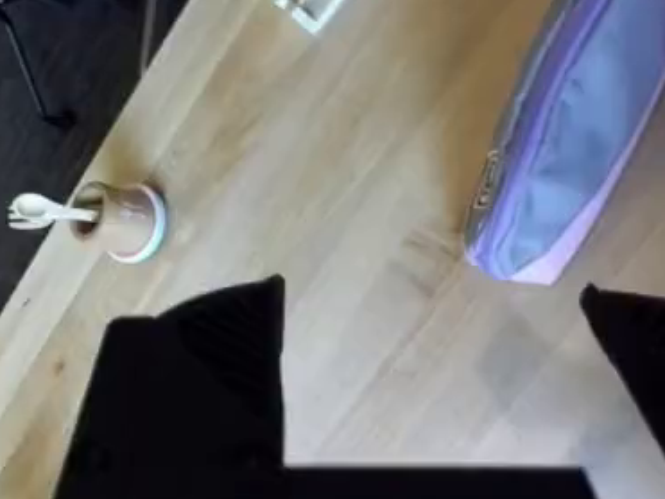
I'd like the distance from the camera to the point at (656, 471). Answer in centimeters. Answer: 42 cm
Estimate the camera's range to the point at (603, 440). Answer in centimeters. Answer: 44 cm
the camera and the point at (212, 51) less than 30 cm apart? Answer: no
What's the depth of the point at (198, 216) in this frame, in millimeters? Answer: 619 mm
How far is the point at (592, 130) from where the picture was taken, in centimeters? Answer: 40 cm
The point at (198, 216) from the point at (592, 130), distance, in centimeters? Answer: 36 cm
